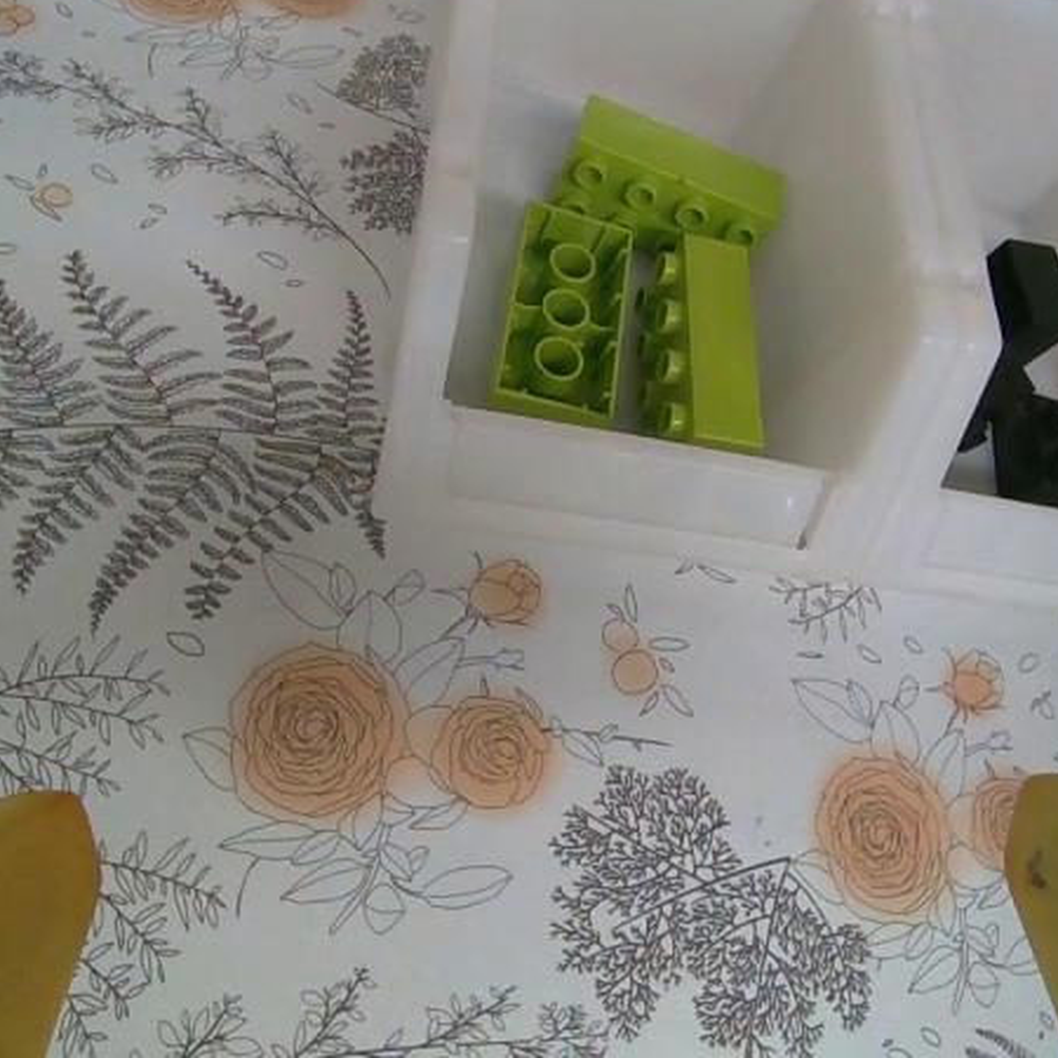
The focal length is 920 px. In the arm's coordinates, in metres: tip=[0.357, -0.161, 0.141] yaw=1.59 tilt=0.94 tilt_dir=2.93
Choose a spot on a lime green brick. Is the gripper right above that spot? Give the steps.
Lime green brick: at (567, 304)
Spot straight below the gripper: (381, 891)
Offset right in the image ≈ 0.038 m
Offset up in the image ≈ 0.146 m
Image right, in the arm's axes = (cos(yaw), sin(yaw)) = (cos(1.59), sin(1.59)) = (-0.019, 1.000)
Image up, in the arm's axes = (-sin(yaw), cos(yaw)) = (-1.000, -0.019)
Move = offset right · image right + offset up · image up = 0.038 · (-0.019, 1.000) + 0.146 · (-1.000, -0.019) = (-0.147, 0.035) m
Target = tip + move = (0.357, -0.161) + (-0.147, 0.035) = (0.210, -0.126) m
Length of the move = √((-0.147)² + 0.035²) = 0.151 m
Lined up (within 0.02 m)? 0.151 ≥ 0.02, so no
